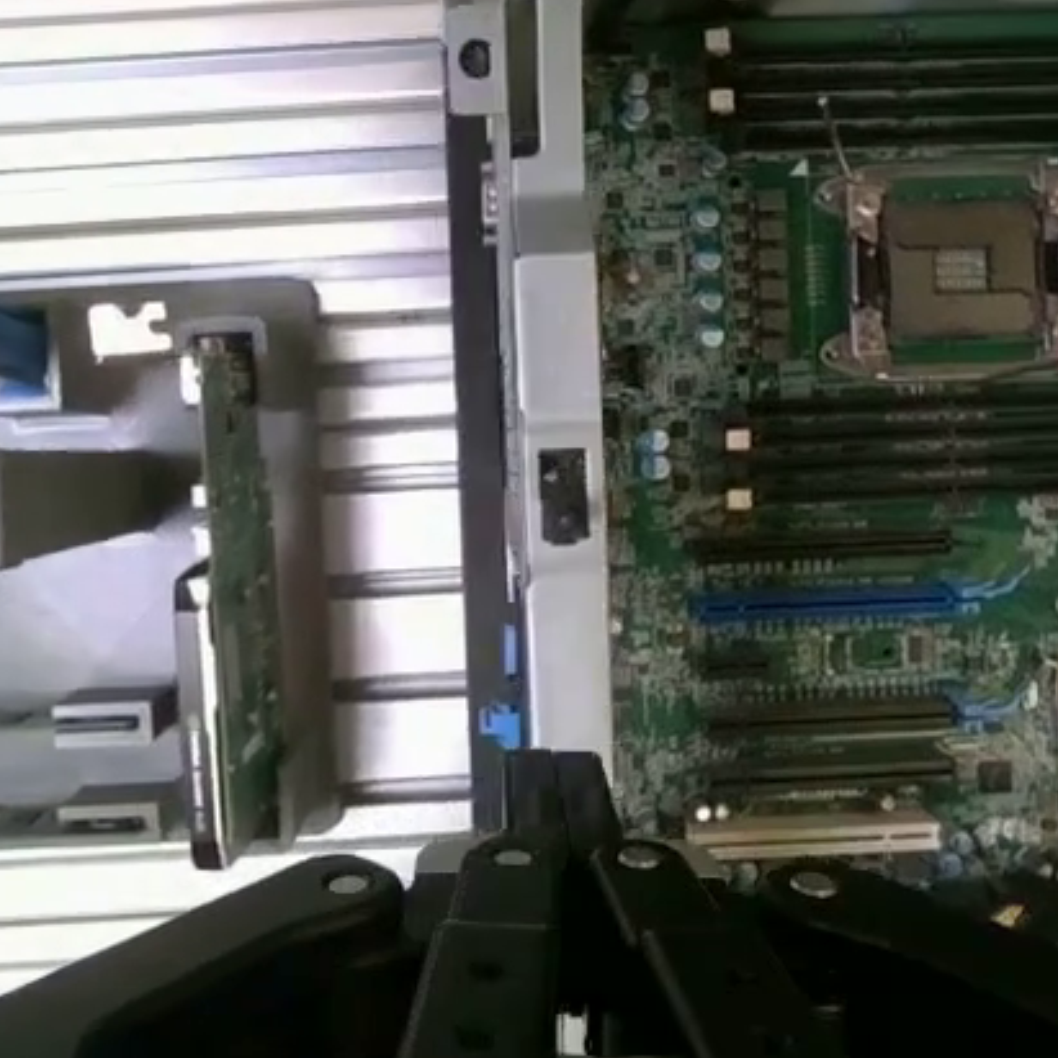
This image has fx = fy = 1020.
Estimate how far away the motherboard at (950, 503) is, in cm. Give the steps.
Real size ≈ 30.4 cm
Opposite edges: (943, 20), (957, 877)
Size in pixels = √((957 − 943)² + (877 − 20)²) = 857 px
Distance = focal length × real size ÷ size in pixels = 1020 × 30.4 ÷ 857 = 36.2 cm
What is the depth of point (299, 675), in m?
0.373
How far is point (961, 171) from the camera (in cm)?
35.8
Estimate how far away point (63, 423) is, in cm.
37.2
